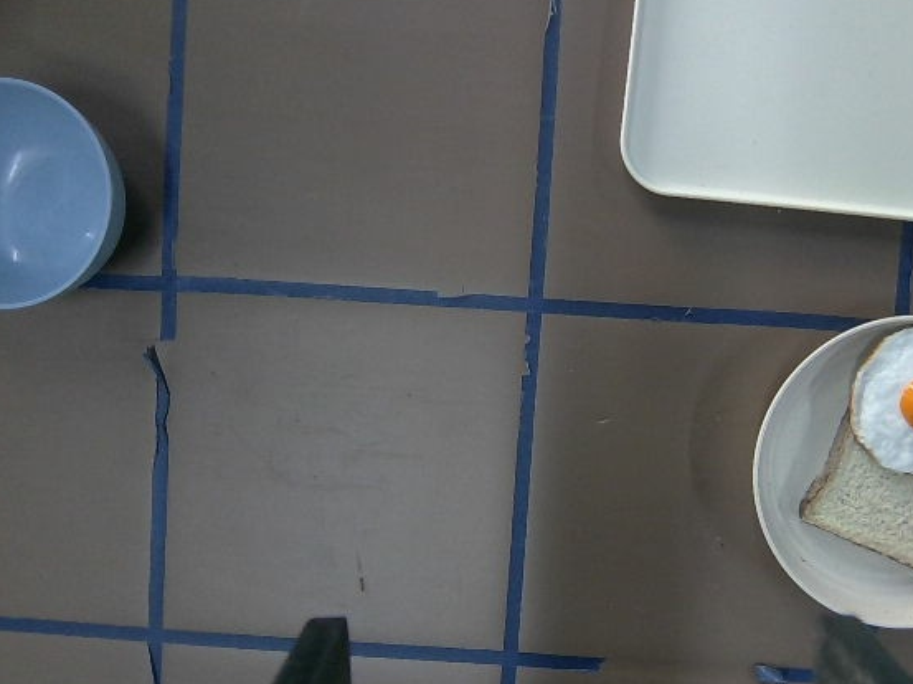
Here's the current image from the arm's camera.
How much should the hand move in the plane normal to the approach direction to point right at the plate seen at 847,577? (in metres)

Move the gripper 0.206 m right and 0.121 m down.

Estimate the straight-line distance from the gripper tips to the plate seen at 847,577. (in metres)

The plate seen at 847,577 is 0.408 m away.

